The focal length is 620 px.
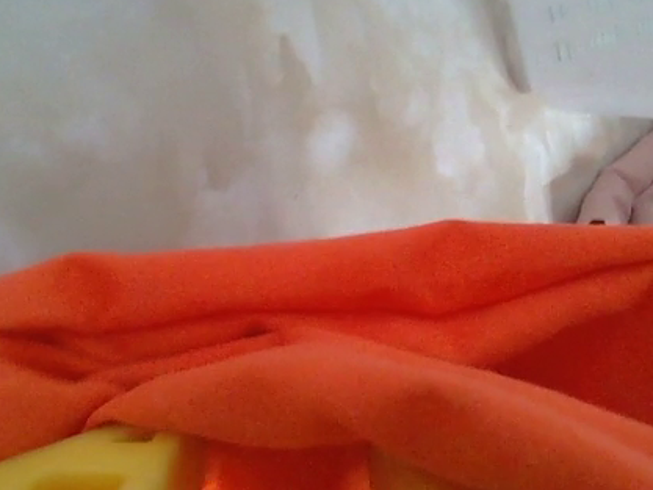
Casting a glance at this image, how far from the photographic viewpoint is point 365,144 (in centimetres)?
14.9

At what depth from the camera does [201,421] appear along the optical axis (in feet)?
0.250

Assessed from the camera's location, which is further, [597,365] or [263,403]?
[597,365]

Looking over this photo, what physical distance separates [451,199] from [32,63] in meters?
0.117

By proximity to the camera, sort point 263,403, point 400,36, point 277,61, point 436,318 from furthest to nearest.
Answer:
point 400,36 > point 277,61 > point 436,318 > point 263,403

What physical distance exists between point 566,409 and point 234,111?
0.265 feet

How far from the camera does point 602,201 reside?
0.235 meters

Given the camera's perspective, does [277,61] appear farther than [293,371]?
Yes

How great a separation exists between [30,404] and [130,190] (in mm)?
40

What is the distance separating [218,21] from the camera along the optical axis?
119 mm

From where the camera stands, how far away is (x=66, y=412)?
80 millimetres

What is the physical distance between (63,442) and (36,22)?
0.064 meters

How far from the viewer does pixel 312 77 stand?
13.7cm

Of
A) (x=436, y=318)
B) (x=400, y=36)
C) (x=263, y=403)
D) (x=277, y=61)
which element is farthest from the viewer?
(x=400, y=36)

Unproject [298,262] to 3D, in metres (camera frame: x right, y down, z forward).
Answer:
(-0.005, 0.003, 0.097)

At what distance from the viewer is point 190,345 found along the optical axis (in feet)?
0.301

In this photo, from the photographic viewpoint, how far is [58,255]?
0.308 feet

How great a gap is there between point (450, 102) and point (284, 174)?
2.76 inches

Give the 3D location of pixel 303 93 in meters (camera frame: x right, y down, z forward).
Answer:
(-0.005, -0.034, 0.135)

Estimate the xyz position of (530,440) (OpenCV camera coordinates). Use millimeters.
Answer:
(20, 19, 63)

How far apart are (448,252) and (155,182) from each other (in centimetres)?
5.2

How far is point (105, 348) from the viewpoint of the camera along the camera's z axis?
8.7 centimetres

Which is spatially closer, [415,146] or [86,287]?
[86,287]
